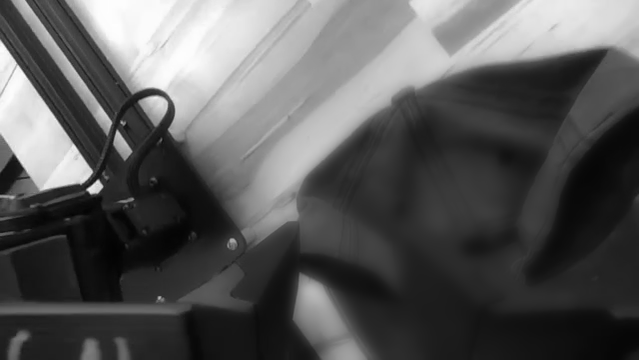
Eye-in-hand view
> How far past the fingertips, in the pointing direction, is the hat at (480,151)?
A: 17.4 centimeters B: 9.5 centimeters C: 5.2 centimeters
B
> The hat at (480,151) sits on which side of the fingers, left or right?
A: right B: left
A
